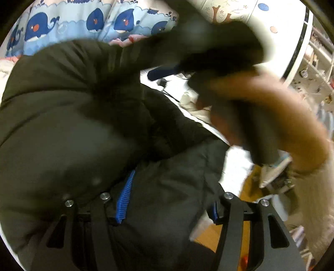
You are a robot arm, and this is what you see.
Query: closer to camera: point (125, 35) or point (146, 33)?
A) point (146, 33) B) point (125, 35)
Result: B) point (125, 35)
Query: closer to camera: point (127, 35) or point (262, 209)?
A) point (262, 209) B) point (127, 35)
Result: A) point (262, 209)
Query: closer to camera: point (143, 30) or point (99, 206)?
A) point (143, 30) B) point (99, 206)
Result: B) point (99, 206)
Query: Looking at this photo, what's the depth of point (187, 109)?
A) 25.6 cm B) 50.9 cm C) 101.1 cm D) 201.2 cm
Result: B) 50.9 cm
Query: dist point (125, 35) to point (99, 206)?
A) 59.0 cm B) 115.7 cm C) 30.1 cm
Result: B) 115.7 cm
